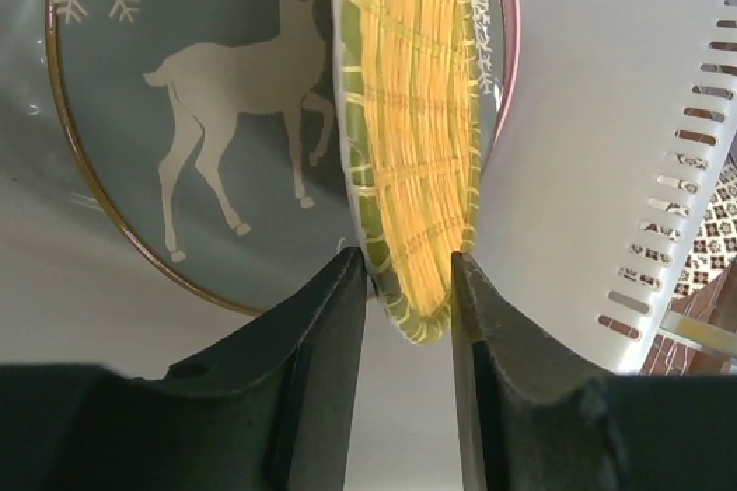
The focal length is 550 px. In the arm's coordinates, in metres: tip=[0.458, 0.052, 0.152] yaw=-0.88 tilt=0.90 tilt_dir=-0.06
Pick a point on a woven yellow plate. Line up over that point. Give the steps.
Woven yellow plate: pixel (405, 30)
Where the gripper would land: (399, 257)
Offset right in the image ≈ 0.029 m
Offset up in the image ≈ 0.062 m
Image right, in the arm's axes = (cos(yaw), sin(yaw)) = (cos(-0.88), sin(-0.88)) = (0.637, -0.771)
Image up, in the arm's axes = (-sin(yaw), cos(yaw)) = (0.771, 0.637)
Move = offset right × image right + offset up × image up = 0.029 × (0.637, -0.771) + 0.062 × (0.771, 0.637) = (0.066, 0.017) m
Goal = tip + move = (0.458, 0.052) + (0.066, 0.017) = (0.524, 0.069) m
Length of the move = √(0.066² + 0.017²) = 0.068 m
Lined up before moving (within 0.02 m)? 0.068 ≥ 0.02, so no
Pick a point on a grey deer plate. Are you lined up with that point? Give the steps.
Grey deer plate: pixel (191, 13)
Where the gripper would land: (399, 257)
Offset right in the image ≈ -0.021 m
Offset up in the image ≈ 0.067 m
Image right, in the arm's axes = (cos(yaw), sin(yaw)) = (cos(-0.88), sin(-0.88)) = (0.637, -0.771)
Image up, in the arm's axes = (-sin(yaw), cos(yaw)) = (0.771, 0.637)
Move = offset right × image right + offset up × image up = -0.021 × (0.637, -0.771) + 0.067 × (0.771, 0.637) = (0.038, 0.059) m
Goal = tip + move = (0.458, 0.052) + (0.038, 0.059) = (0.496, 0.111) m
Length of the move = √(0.038² + 0.059²) = 0.070 m
Lined up (within 0.02 m)? 0.070 ≥ 0.02, so no
